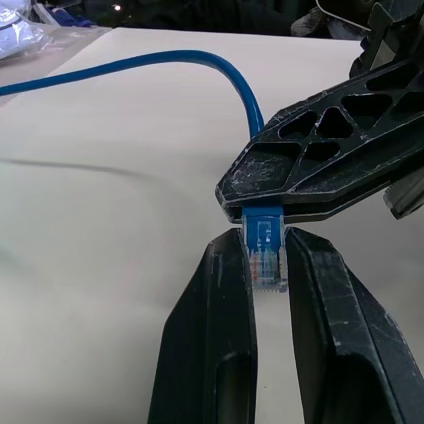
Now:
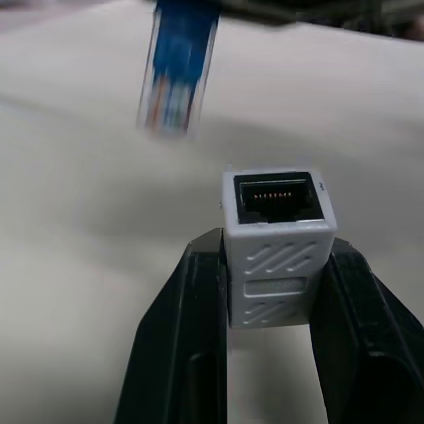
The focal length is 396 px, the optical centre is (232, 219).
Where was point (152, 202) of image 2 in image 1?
[177, 249]
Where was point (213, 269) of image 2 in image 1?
on the gripper
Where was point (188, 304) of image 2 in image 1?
on the gripper
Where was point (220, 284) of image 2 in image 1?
on the gripper
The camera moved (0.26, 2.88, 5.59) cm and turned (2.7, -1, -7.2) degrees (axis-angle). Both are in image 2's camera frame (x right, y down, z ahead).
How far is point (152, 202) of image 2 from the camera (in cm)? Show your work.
Same point in image 1: (177, 249)
Lens distortion: small
With the camera's turn undone = (177, 249) rotated by (-2.7, 1, 7.2) degrees = (179, 261)
Parallax in y = 261 - 202 = 59 px
Pixels from centre = 261 - 219 = 42 px
Depth = (focal length * move down - pixels from centre * move ahead) / parallax = (396 * 2.88 - 42 * 5.59) / 59 = (1140.48 - 234.78) / 59 = 905.7 / 59 = 15.4 cm
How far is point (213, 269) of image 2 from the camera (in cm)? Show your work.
Same point in image 1: it moves with the camera, so can't triangulate
Estimated depth ~ 7.8 cm
